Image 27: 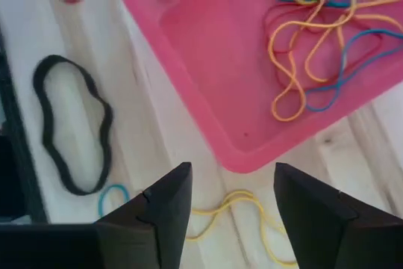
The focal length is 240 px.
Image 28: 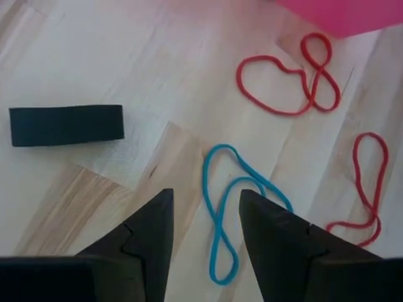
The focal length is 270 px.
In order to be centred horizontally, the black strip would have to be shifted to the right.
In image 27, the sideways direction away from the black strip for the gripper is right.
